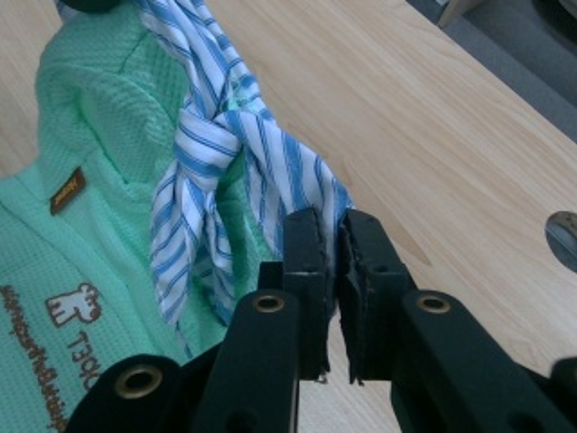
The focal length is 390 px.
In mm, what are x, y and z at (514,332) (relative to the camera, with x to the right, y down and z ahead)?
(138, 71, 234)

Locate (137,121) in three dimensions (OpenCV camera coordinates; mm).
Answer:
(-52, -33, 138)

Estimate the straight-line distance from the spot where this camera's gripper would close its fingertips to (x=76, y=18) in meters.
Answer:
0.108

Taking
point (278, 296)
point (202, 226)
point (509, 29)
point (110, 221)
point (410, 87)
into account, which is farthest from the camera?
point (509, 29)

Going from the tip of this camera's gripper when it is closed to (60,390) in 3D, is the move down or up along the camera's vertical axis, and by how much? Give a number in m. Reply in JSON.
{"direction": "down", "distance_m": 0.073}

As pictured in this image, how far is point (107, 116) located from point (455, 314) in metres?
0.140

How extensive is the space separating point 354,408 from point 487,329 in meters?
0.097

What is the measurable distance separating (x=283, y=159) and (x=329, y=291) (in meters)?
0.032

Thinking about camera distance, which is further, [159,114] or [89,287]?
[89,287]

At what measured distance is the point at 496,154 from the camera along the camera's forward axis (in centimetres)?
29.6

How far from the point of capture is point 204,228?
11.0cm

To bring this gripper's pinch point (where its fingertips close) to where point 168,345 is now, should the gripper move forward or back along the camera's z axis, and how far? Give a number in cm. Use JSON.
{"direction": "forward", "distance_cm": 7.6}

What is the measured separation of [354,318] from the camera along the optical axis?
0.258 feet

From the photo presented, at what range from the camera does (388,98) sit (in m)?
0.302

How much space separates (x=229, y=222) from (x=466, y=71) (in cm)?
30.5

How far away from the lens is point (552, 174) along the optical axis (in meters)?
0.297

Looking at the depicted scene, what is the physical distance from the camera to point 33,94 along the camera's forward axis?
0.819 ft

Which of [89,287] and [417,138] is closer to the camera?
[89,287]

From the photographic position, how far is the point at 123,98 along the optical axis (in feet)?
0.420

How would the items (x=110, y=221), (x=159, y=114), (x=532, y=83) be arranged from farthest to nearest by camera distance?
(x=532, y=83), (x=110, y=221), (x=159, y=114)

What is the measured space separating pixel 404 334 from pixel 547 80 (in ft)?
4.888

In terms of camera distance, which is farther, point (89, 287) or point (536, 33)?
point (536, 33)

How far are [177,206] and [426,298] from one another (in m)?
0.067

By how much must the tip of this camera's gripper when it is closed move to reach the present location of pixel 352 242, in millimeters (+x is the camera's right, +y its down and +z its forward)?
(3, -1, -27)

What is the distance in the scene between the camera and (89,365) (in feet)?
0.605

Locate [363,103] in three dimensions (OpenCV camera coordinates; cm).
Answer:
(5.7, -8.5, 29.4)

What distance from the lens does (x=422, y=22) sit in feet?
1.149
